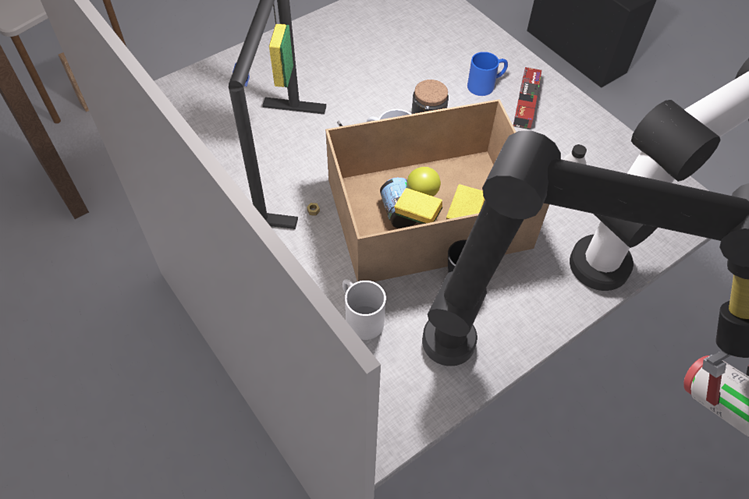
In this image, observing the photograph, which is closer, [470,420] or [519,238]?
[519,238]

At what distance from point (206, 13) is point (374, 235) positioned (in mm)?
2306

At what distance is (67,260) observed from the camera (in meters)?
2.455

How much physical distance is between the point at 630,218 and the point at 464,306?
1.190ft

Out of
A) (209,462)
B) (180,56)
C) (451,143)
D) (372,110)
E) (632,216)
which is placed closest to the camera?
(632,216)

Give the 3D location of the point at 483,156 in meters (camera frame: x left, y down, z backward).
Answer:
(-0.264, -0.226, -1.692)

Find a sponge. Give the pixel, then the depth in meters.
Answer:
(418, 207), 1.469 meters

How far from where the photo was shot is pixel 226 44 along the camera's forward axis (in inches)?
122.63

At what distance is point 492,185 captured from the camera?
924mm

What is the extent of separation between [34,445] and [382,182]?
1.346 m

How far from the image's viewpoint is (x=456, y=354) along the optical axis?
4.451 feet

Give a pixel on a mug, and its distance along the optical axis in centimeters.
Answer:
(484, 72), 175.1 centimeters

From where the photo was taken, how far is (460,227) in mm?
1400

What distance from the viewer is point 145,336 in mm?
2290

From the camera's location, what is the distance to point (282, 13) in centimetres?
153.1

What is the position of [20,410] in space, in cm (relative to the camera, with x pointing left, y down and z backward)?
(108.7, 49.5, -214.1)

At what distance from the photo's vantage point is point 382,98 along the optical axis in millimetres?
1804

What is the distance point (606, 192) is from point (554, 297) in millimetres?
584

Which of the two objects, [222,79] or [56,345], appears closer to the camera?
[222,79]
